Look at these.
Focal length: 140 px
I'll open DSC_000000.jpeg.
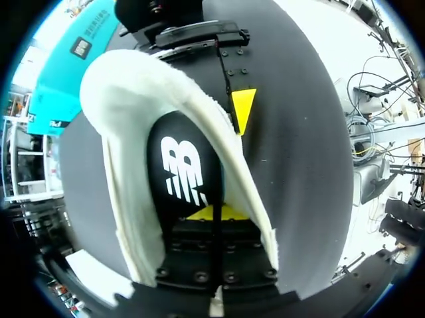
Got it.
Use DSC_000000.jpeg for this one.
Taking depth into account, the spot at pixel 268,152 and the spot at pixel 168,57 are 141 millimeters apart.
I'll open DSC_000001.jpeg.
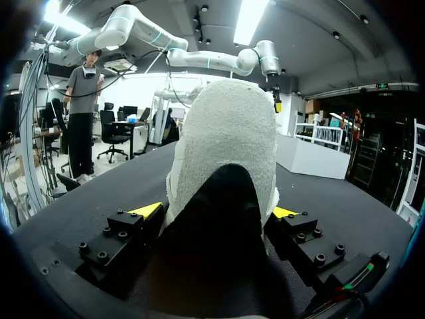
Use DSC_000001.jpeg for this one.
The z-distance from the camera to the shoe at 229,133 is 68 millimeters.
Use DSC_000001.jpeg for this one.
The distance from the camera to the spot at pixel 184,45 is 567 millimeters.
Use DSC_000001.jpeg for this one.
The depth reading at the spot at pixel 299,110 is 4271 millimeters.
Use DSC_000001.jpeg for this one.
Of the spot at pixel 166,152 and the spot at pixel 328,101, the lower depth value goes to the spot at pixel 166,152.
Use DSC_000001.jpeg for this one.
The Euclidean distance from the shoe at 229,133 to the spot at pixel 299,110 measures 5540 millimeters.
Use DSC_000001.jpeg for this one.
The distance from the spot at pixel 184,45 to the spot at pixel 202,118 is 779 millimeters.
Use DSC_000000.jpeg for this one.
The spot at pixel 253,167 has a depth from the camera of 131 millimeters.
